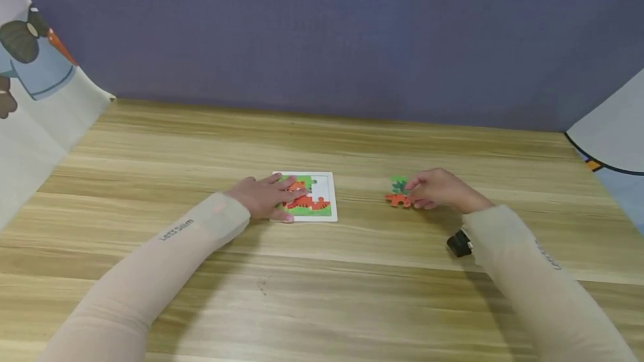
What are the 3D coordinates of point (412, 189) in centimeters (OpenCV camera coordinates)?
(14.8, 1.5, 51.9)

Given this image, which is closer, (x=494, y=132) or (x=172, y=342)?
(x=172, y=342)

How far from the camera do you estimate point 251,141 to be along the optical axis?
0.58 m

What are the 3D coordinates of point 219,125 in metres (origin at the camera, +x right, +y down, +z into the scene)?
(-0.208, -0.125, 0.598)

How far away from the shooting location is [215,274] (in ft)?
1.40

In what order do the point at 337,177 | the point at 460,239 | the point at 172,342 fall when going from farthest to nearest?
1. the point at 337,177
2. the point at 460,239
3. the point at 172,342

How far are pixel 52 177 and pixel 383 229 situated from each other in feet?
1.85

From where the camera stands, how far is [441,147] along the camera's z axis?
0.63m

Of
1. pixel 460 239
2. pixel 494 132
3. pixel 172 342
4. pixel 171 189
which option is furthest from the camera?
pixel 494 132

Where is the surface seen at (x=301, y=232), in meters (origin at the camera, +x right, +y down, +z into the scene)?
(-0.031, 0.087, 0.474)

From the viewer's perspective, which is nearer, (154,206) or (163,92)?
(154,206)

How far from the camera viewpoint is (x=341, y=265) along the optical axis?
0.45m

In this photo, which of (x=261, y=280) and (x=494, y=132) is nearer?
(x=261, y=280)

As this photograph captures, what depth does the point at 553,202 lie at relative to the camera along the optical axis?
1.883ft

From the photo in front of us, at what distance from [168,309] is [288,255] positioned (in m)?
0.17

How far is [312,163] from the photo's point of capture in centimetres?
56.6

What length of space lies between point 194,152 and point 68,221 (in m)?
0.22

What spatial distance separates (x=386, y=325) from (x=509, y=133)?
1.721ft

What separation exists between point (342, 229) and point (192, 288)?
0.23 meters

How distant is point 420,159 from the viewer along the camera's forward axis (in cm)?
60.6

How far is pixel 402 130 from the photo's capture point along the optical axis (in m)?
0.65

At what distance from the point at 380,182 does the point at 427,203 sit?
89mm

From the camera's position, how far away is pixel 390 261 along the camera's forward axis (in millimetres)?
463
